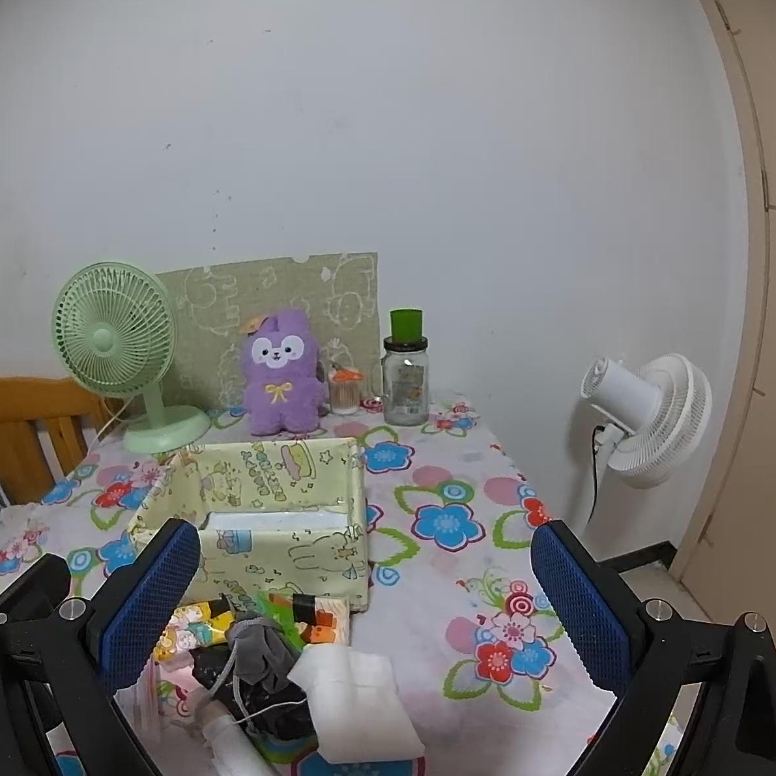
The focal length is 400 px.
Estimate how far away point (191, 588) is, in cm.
29.3
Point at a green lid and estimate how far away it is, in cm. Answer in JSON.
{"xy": [406, 326], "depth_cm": 61.2}
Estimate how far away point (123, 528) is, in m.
0.42
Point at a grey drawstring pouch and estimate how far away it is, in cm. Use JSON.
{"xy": [264, 653], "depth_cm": 21.5}
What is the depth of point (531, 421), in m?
0.84
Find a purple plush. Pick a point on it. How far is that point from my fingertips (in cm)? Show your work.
Where the fingertips would meet: pixel (367, 519), depth ≈ 12.9 cm
Purple plush: pixel (280, 373), depth ≈ 64.3 cm
Ahead = object depth − fingertip depth = 64.3 − 12.9 = 51.4 cm
Right of the fingertips ≈ -13.7 cm
Down from the fingertips ≈ -9.4 cm
Distance = √(ahead² + right² + down²) = √(51.4² + (-13.7)² + (-9.4)²) = 54.0 cm
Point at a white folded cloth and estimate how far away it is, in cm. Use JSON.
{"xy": [361, 699], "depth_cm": 20.9}
